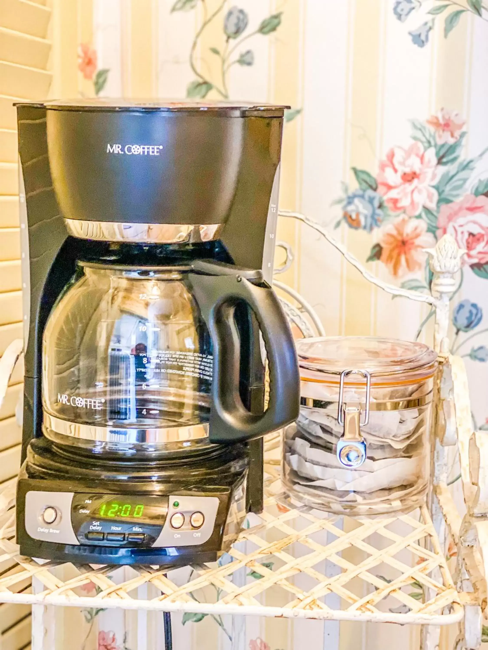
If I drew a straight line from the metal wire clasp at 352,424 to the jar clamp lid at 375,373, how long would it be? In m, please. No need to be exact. Around 0.05 m.
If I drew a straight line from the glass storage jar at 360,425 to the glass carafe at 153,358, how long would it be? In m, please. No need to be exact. Around 0.17 m.
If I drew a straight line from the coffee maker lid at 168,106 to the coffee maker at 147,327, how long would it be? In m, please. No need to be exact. Around 0.17 m.
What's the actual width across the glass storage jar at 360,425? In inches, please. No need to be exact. Around 6 in.
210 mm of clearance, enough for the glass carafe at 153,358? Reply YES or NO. YES.
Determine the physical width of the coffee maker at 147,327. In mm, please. Around 196 mm.
